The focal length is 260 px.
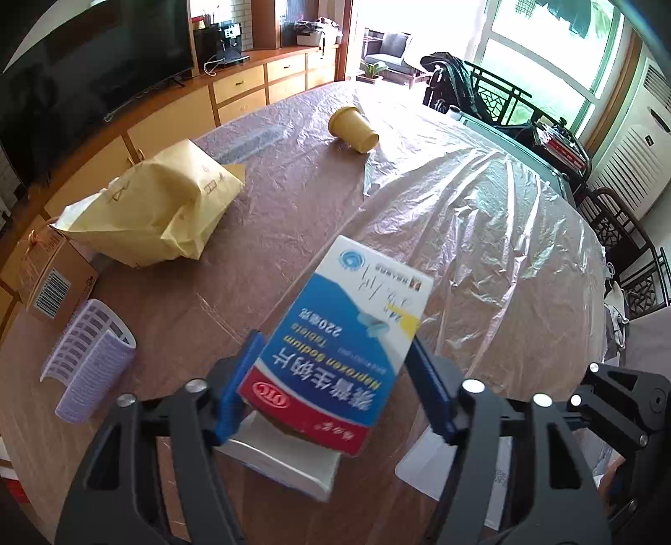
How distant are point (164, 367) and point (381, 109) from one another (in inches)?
12.97

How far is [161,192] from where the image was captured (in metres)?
0.104

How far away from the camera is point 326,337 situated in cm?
7.9

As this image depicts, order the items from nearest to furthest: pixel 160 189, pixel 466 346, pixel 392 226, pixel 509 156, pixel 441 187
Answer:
1. pixel 160 189
2. pixel 466 346
3. pixel 392 226
4. pixel 441 187
5. pixel 509 156

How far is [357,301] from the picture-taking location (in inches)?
3.39

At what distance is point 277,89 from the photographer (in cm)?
149.2

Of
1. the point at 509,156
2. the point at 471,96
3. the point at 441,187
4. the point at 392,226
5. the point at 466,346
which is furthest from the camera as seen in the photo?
the point at 471,96

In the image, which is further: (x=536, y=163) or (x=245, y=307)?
(x=536, y=163)

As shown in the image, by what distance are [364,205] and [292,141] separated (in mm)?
100

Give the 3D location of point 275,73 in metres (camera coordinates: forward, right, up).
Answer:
(1.368, -0.395, 1.401)

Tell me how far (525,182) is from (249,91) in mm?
1715

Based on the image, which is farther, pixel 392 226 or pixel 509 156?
pixel 509 156

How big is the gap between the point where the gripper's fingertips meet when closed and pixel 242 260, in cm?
6.9

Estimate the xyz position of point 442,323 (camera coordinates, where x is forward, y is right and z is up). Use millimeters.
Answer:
(134, 62, -28)

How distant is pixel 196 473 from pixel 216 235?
14.1 centimetres

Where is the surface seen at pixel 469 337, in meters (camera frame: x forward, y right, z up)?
(0.131, 0.079, -0.037)

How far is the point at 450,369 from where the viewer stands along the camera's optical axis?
0.079 m

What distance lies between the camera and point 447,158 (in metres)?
0.221

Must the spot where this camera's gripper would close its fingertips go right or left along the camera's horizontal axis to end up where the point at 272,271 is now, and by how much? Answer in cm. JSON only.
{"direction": "left", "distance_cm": 3.3}

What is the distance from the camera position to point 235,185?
150mm

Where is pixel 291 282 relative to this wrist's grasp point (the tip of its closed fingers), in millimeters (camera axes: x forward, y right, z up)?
(10, -22, 30)

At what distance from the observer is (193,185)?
0.357 feet

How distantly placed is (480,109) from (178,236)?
6.703 ft

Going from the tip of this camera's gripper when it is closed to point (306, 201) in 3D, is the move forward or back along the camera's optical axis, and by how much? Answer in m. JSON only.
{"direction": "forward", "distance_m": 0.041}

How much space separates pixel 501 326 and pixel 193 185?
19.4 cm

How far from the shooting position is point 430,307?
0.455 ft
